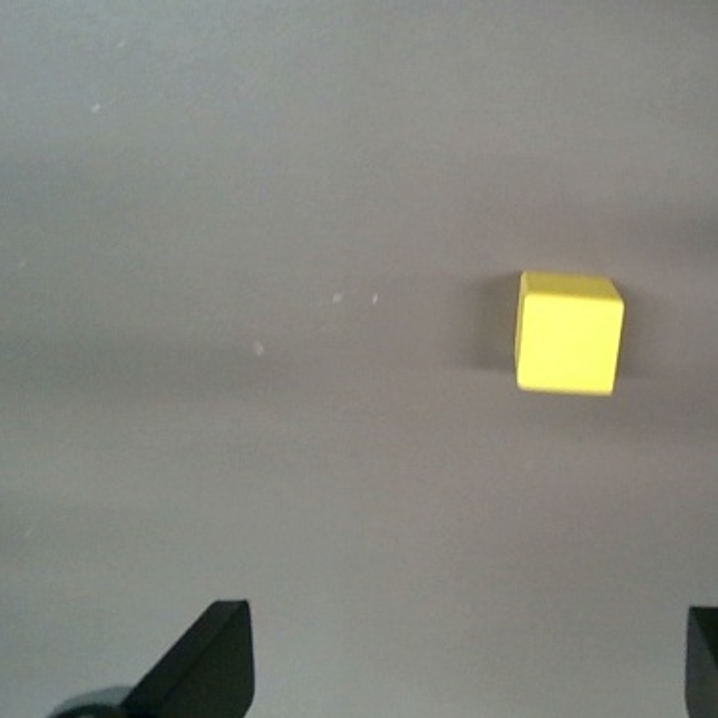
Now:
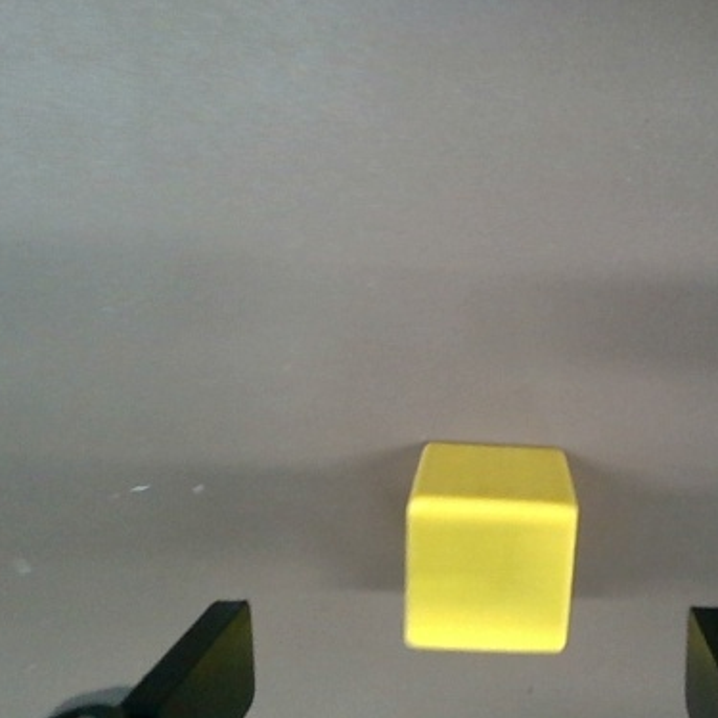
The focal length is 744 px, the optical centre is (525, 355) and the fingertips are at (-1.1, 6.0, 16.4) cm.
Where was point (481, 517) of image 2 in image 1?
[567, 306]
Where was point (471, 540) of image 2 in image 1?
[560, 320]
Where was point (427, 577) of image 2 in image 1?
[531, 343]
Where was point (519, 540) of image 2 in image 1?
[588, 322]
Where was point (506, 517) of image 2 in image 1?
[581, 307]
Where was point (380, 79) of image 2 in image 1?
[503, 30]
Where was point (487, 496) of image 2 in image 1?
[570, 294]
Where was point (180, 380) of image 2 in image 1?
[367, 224]
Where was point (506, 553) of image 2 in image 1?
[580, 330]
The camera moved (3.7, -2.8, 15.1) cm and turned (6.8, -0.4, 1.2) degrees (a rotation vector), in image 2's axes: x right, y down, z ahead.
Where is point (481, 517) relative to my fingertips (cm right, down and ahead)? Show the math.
In image 1: (567, 306)
Lens distortion: small
Corrected for the turn = (567, 306) rotated by (-6.8, 0.4, -1.2) degrees = (572, 393)
Disparity in y = 393 − 517 = -124 px
Pixels from centre = 393 − 355 = 38 px
Depth = (focal length × move down − pixels from centre × move ahead) ÷ disparity = (744 × (-2.8) − 38 × 15.1) ÷ (-124) = (-2083.2 − 573.8) ÷ (-124) = -2657 ÷ (-124) = 21.4 cm
Right of the camera = (x − centre x) × depth ÷ focal length = (481 − 525) × 21.4 ÷ 744 = -1.3 cm
Down from the camera = (y − centre y) × depth ÷ focal length = (517 − 355) × 21.4 ÷ 744 = 4.7 cm
Offset = (right, down, depth) − fingertips = (-1.3, 4.7, 21.4) − (-1.1, 6.0, 16.4) = (-0.2, -1.3, 5.0) cm
Would the fingertips close on that exact spot? no
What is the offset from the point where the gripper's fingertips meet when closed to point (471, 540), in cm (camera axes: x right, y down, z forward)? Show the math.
In image 1: (560, 320)
Lens distortion: small
Corrected for the turn = (560, 320) rotated by (-6.8, 0.4, -1.2) degrees = (565, 408)
Disparity in y = 408 − 540 = -132 px
Pixels from centre = 408 − 355 = 53 px
Depth = (focal length × move down − pixels from centre × move ahead) ÷ disparity = (744 × (-2.8) − 53 × 15.1) ÷ (-132) = (-2083.2 − 800.3) ÷ (-132) = -2883.5 ÷ (-132) = 21.8 cm
Right of the camera = (x − centre x) × depth ÷ focal length = (471 − 525) × 21.8 ÷ 744 = -1.6 cm
Down from the camera = (y − centre y) × depth ÷ focal length = (540 − 355) × 21.8 ÷ 744 = 5.4 cm
Offset = (right, down, depth) − fingertips = (-1.6, 5.4, 21.8) − (-1.1, 6.0, 16.4) = (-0.5, -0.6, 5.4) cm
Would the fingertips close on that exact spot? no
